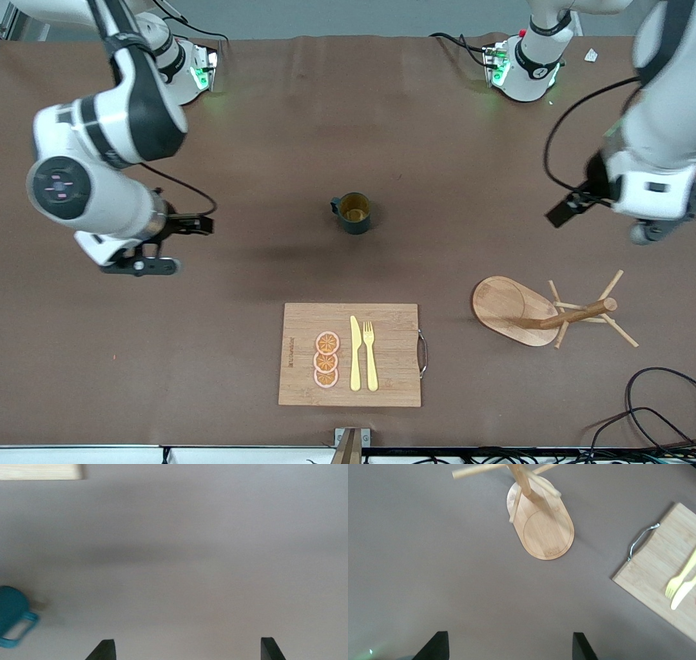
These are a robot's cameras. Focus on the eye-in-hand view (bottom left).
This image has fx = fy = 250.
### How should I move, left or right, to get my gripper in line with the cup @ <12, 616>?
For the cup @ <12, 616>, it's left.

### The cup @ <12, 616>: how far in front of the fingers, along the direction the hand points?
237 mm in the pointing direction.

